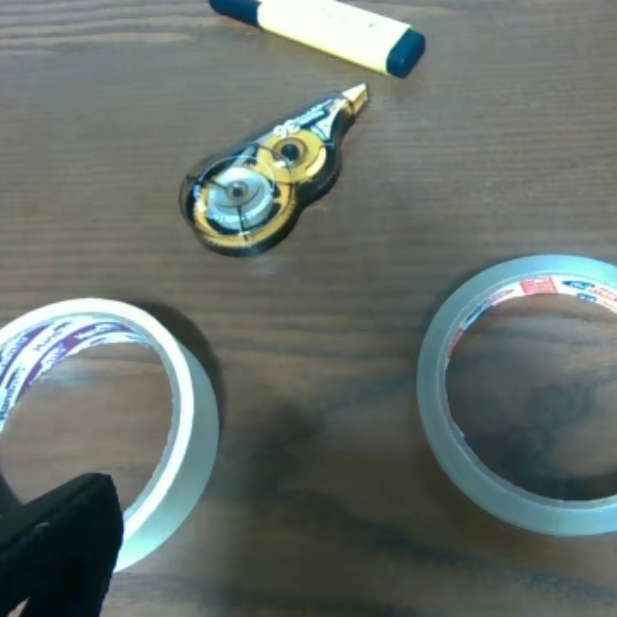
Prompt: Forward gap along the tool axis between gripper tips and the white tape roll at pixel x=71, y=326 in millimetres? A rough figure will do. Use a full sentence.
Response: Along the tool axis, the white tape roll at pixel x=71, y=326 sits beyond the tool tip by 105 mm.

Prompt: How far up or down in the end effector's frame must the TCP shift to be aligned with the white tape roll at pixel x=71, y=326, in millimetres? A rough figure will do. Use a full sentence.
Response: In gripper coordinates, the vertical correction needed to align with the white tape roll at pixel x=71, y=326 is 21 mm down.

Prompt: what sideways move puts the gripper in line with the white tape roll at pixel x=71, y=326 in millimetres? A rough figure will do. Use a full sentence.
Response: Seen from the wrist camera, the white tape roll at pixel x=71, y=326 is offset from the fingertips by 107 mm to the left.

